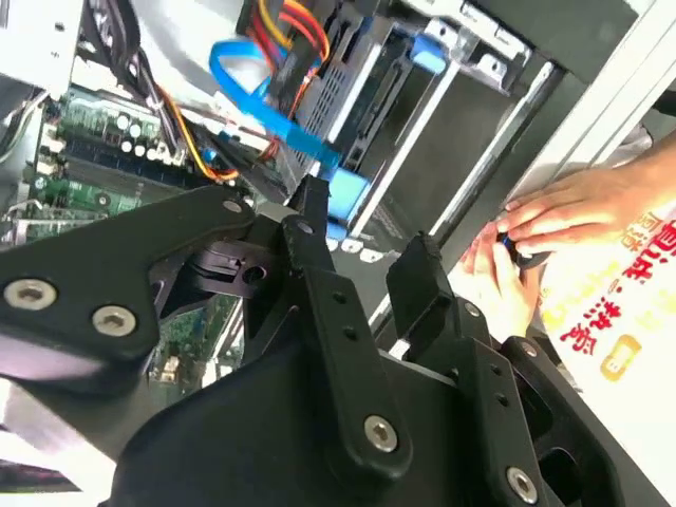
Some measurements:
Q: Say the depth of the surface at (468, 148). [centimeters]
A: About 25.9 cm from the camera.
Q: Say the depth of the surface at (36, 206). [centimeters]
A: About 31.6 cm from the camera.
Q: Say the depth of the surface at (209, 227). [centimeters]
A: About 9.4 cm from the camera.
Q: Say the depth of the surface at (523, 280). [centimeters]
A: About 50.8 cm from the camera.
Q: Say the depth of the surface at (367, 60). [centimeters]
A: About 20.0 cm from the camera.
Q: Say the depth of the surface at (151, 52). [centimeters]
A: About 30.1 cm from the camera.
